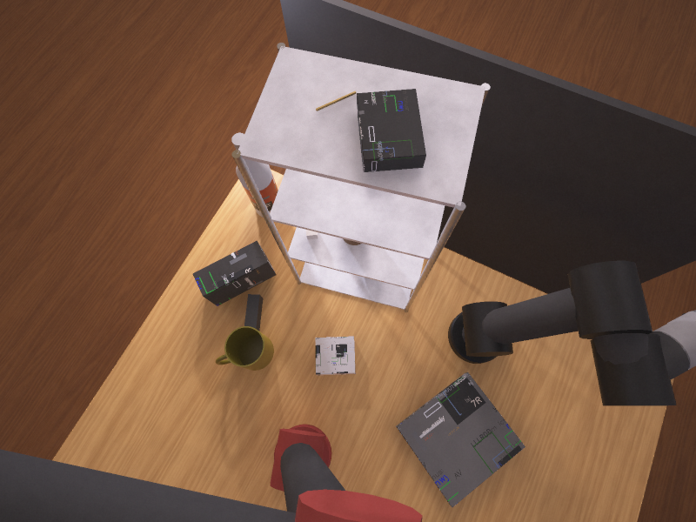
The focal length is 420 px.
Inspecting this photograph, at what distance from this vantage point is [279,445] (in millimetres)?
823

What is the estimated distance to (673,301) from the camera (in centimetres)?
167.6

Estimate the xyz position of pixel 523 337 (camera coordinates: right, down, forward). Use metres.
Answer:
(0.330, 0.144, 0.788)

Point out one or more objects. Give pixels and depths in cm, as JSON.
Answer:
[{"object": "box", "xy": [234, 274], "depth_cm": 96.1}]

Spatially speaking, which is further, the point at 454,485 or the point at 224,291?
the point at 224,291

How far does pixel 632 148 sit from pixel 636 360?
1.646 feet

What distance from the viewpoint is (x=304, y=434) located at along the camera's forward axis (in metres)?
0.816

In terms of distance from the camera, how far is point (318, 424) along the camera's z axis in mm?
952

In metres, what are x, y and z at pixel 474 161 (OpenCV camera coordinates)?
(0.357, -0.281, 1.179)

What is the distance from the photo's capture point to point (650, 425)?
3.068 ft

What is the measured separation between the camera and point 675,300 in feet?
5.503

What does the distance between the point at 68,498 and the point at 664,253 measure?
1.373 m

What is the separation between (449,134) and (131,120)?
6.476ft

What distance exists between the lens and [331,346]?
3.190ft

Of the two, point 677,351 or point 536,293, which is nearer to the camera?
point 677,351

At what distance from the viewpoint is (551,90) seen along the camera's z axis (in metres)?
0.861

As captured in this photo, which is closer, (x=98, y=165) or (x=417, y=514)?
(x=417, y=514)

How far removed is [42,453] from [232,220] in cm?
124.1
